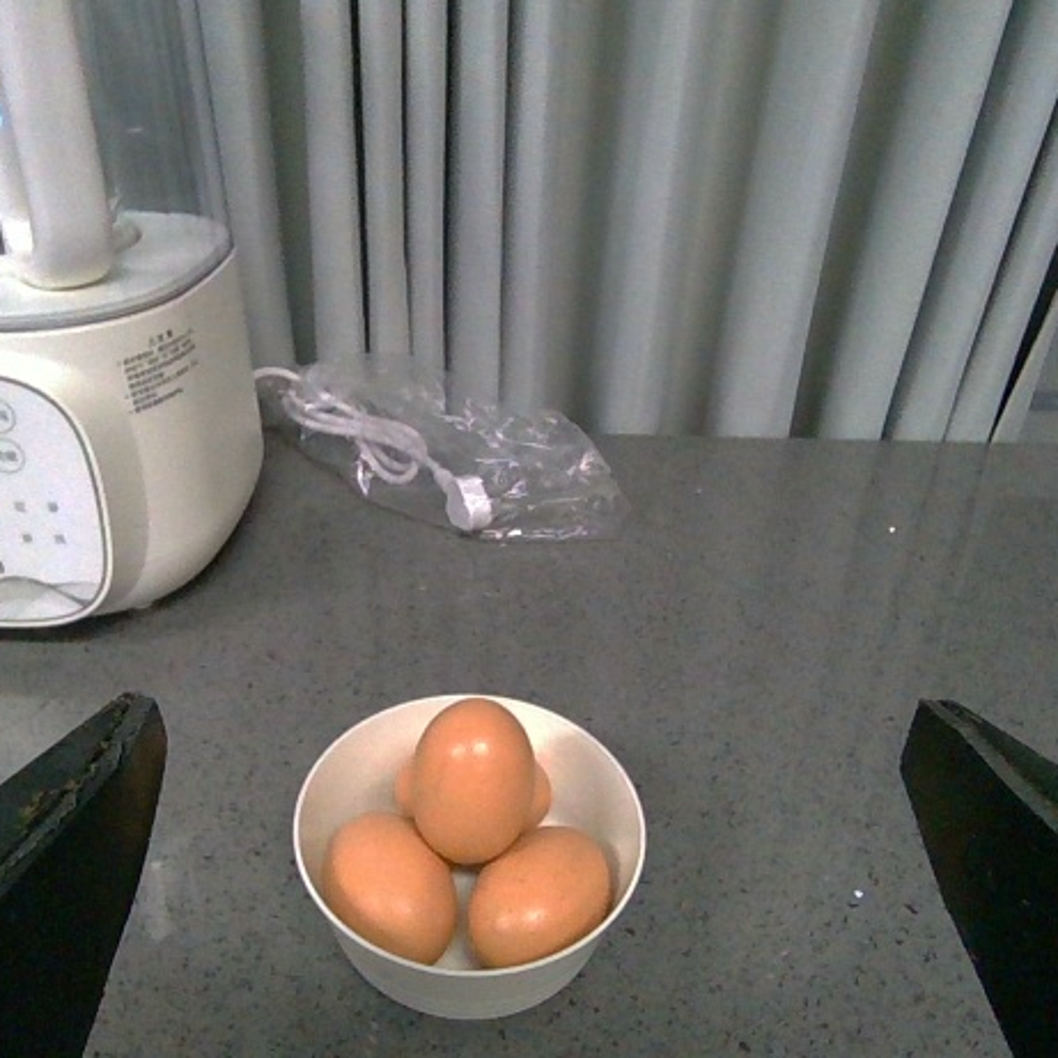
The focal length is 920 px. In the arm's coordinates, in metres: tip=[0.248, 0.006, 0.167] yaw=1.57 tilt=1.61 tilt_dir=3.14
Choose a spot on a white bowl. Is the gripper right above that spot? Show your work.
White bowl: pixel (467, 985)
Going straight down, the gripper lands: below the picture
Error right in the picture ~ -0.006 m
Error up in the picture ~ 0.094 m
Picture right, in the arm's axes = (cos(yaw), sin(yaw)) = (cos(1.57), sin(1.57)) = (0.001, 1.000)
Picture up, in the arm's axes = (-sin(yaw), cos(yaw)) = (-1.000, 0.001)
Move = error right * picture right + error up * picture up = -0.006 * (0.001, 1.000) + 0.094 * (-1.000, 0.001) = (-0.094, -0.006) m
Target = tip + move = (0.248, 0.006) + (-0.094, -0.006) = (0.154, 0.000) m
Length of the move = sqrt((-0.094)**2 + (-0.006)**2) = 0.094 m
Lined up (within 0.02 m)? 0.094 >= 0.02, so no
